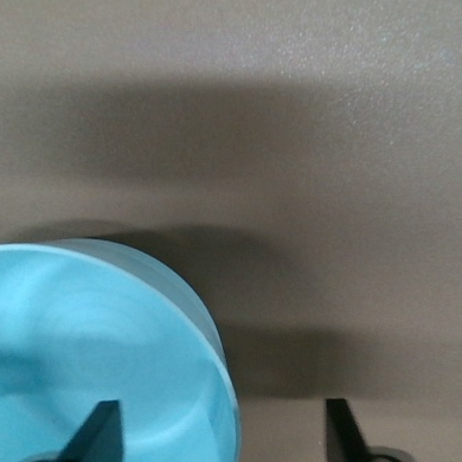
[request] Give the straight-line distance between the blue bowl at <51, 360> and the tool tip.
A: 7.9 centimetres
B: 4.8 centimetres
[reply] A
